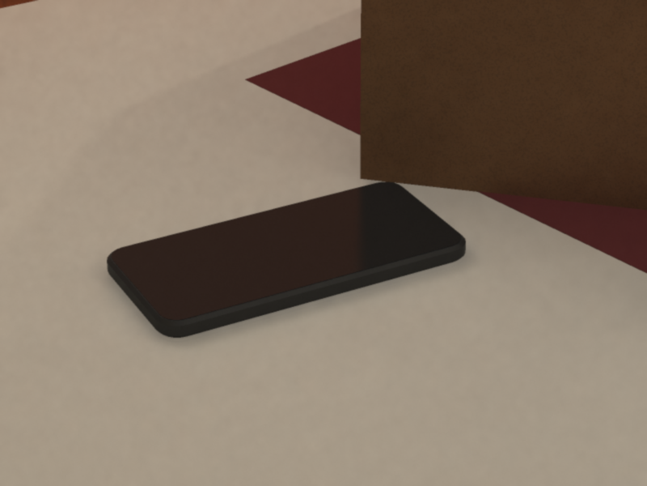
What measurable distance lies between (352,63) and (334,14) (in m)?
0.071

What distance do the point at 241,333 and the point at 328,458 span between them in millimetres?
93

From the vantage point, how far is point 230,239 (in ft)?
2.583

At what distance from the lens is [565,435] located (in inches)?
26.50

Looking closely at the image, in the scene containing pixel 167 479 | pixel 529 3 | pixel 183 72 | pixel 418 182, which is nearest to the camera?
pixel 167 479

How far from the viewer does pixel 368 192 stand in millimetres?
825

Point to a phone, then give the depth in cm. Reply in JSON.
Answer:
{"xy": [282, 257], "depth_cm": 77.3}

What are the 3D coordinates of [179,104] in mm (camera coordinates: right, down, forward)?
(-73, -71, 927)

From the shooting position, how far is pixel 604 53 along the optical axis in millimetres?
794

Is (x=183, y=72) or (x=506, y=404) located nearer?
(x=506, y=404)

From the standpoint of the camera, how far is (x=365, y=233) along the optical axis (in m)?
0.791

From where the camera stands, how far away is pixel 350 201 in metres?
0.817

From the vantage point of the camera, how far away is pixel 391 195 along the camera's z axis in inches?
32.35

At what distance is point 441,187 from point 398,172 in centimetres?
2.1

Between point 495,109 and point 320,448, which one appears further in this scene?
point 495,109

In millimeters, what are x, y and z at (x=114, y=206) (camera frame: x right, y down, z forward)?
(-96, -17, 832)

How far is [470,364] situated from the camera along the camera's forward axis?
71.5cm

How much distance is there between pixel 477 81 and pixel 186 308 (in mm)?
177
